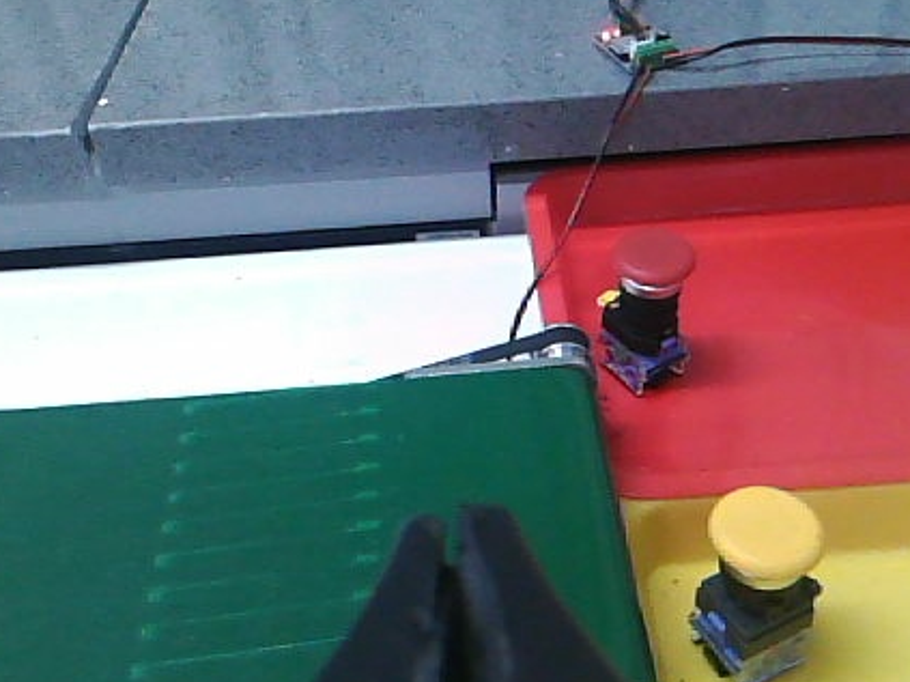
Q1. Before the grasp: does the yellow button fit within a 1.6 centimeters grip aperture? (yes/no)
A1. no

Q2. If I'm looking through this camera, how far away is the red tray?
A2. 54.9 centimeters

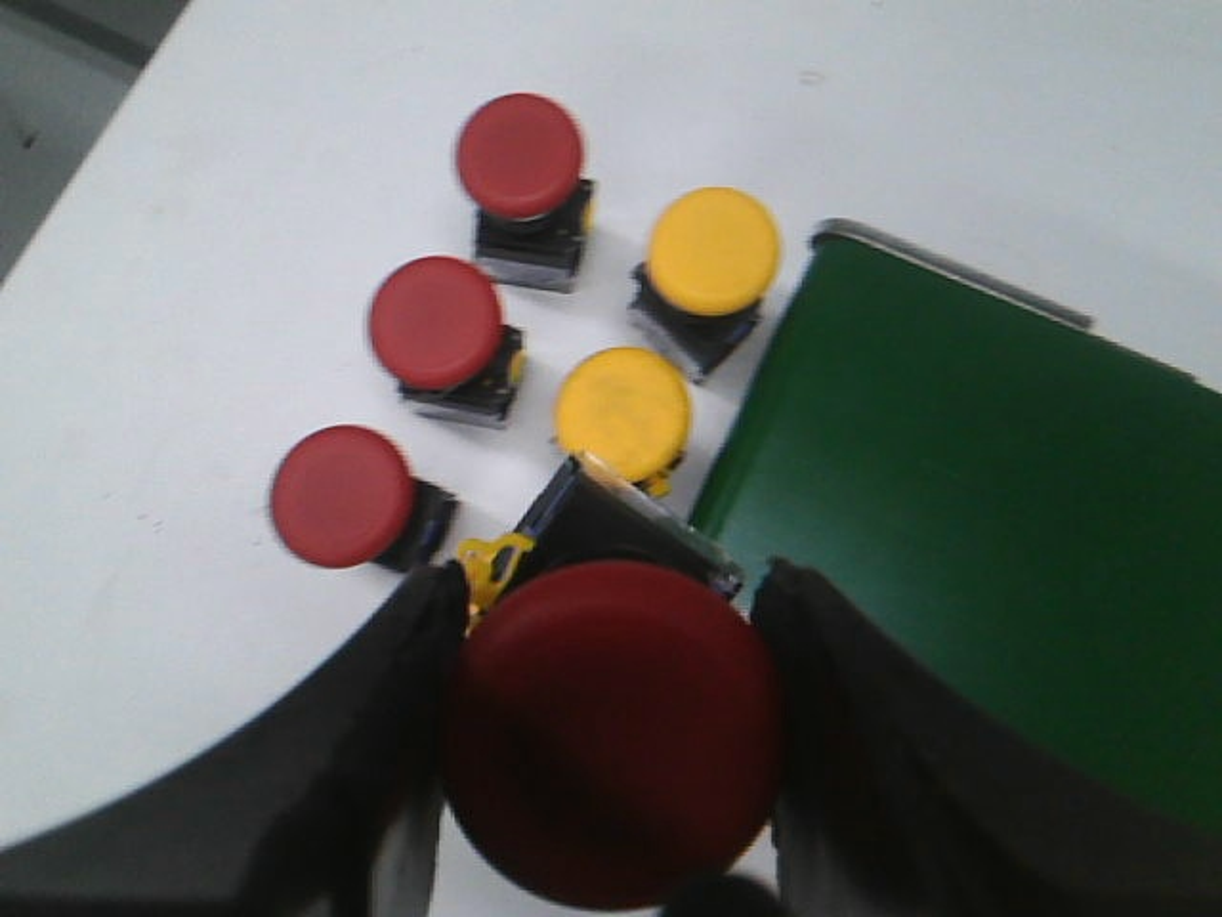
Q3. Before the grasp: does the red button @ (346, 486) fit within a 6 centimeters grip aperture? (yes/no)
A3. yes

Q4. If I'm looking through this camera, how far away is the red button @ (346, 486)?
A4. 25.2 centimeters

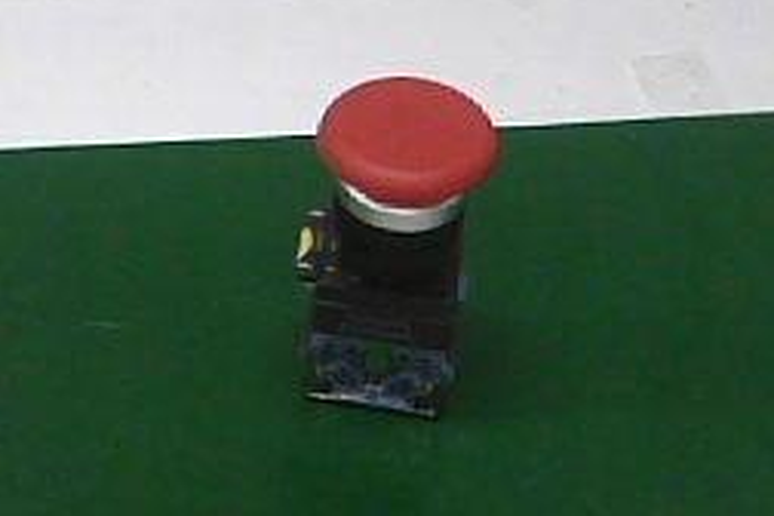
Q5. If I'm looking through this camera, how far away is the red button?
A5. 31.8 centimeters

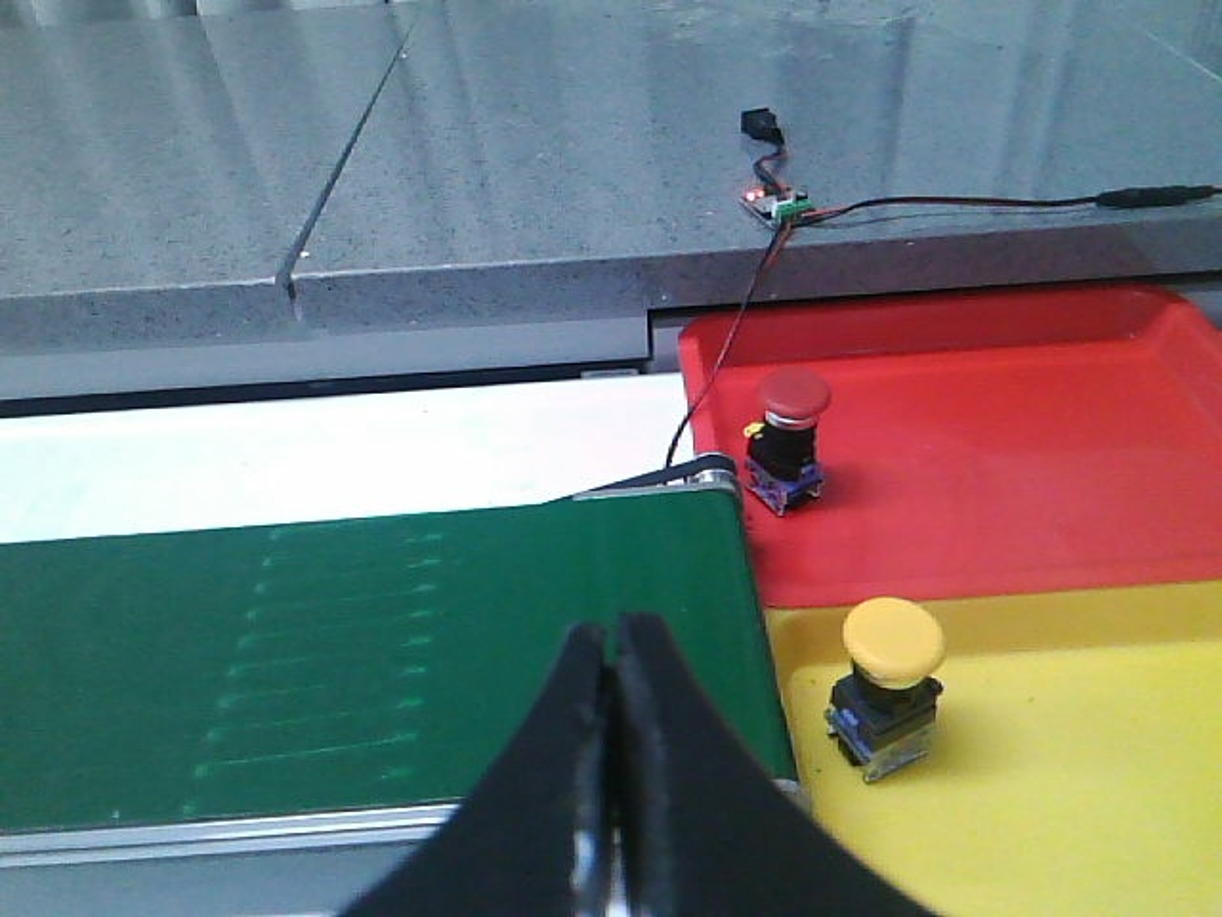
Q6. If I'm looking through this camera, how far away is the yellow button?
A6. 35.6 centimeters

